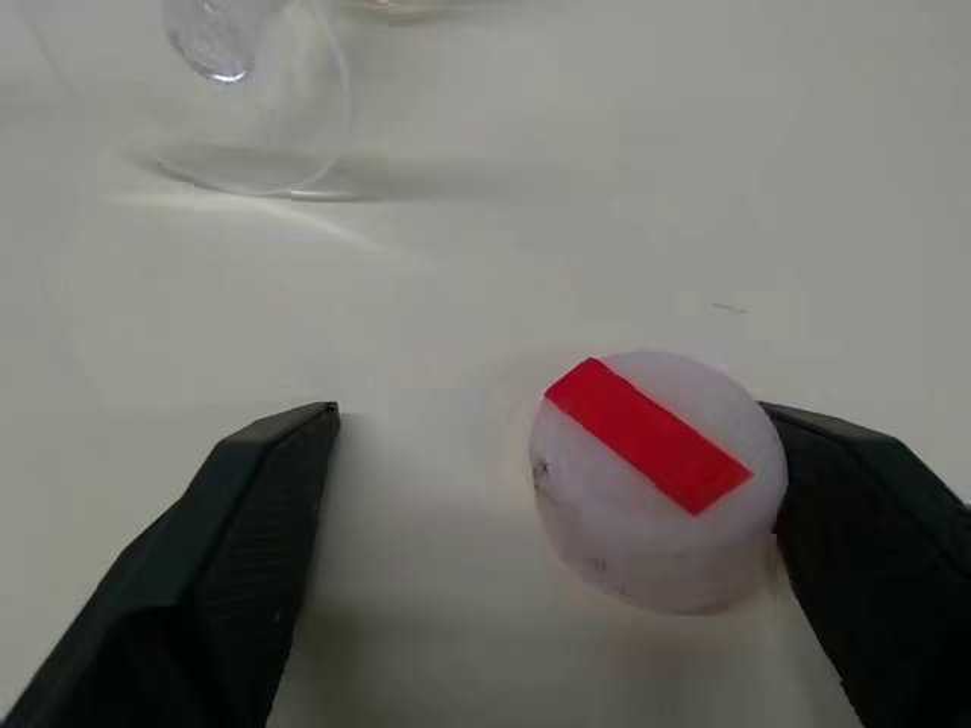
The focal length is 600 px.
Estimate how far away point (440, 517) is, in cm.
10.0
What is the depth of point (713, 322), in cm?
12.4
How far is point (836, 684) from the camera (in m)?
0.085
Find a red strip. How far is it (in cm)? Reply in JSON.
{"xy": [689, 466], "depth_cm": 7.8}
